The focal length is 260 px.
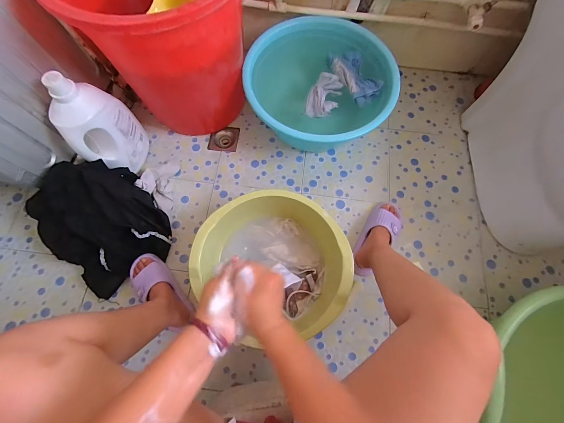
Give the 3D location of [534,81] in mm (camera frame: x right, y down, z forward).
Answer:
(639, -328, 654)

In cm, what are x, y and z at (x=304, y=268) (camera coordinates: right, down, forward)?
(6.4, 16.3, 73.8)

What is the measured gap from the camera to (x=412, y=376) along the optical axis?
0.37 m

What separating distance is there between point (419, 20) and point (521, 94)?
379 millimetres

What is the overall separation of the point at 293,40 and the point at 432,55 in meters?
0.50

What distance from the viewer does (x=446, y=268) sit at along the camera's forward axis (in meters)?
0.81

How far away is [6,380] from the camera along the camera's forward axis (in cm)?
30.4

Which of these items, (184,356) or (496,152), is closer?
(184,356)

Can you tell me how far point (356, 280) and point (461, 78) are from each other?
0.81 meters

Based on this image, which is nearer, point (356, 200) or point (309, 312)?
point (309, 312)

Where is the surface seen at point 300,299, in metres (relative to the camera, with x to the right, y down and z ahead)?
(0.050, 0.246, 0.723)

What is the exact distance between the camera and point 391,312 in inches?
21.20

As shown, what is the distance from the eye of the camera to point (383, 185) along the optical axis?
0.88 metres

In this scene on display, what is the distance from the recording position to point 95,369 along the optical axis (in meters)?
0.38

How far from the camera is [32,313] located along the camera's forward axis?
0.75 m

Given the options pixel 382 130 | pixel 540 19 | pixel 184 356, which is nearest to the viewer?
pixel 184 356

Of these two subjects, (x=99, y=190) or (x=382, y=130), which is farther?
(x=382, y=130)

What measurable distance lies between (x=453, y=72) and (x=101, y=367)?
128.3 centimetres

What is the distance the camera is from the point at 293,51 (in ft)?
2.72

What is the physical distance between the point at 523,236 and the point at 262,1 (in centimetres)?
107.7

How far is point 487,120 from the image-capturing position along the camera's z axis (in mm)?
813

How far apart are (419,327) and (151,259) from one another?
0.70 m

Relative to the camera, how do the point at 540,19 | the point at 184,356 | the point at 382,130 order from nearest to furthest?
the point at 184,356 < the point at 540,19 < the point at 382,130
